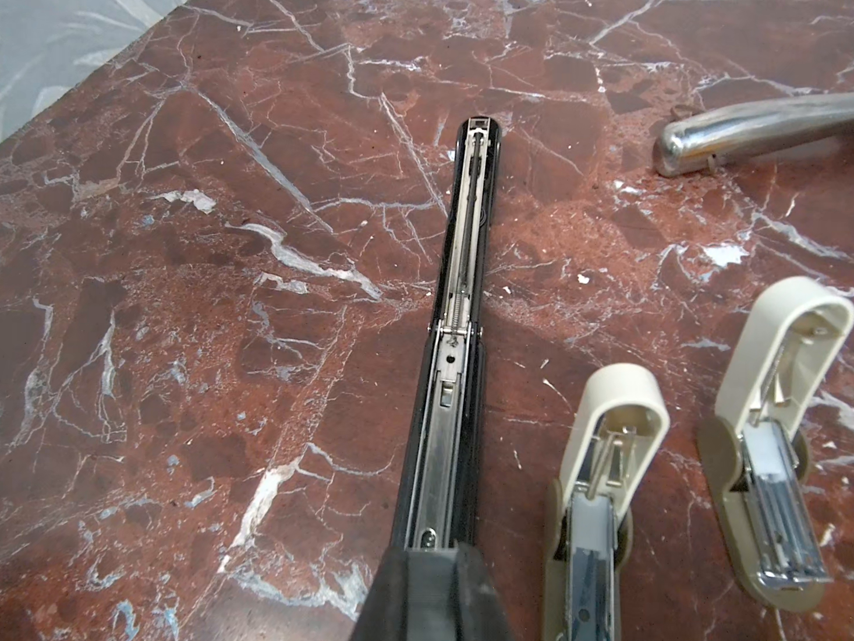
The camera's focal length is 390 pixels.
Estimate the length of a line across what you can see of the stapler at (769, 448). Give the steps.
Physical size ≈ 10.9 cm
Edge pixels: (755, 597), (785, 279)
Apparent size = √((785 - 755)² + (597 - 279)²) = 319 px
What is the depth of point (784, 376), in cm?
13.9
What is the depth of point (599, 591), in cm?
14.2
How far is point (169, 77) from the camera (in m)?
0.357
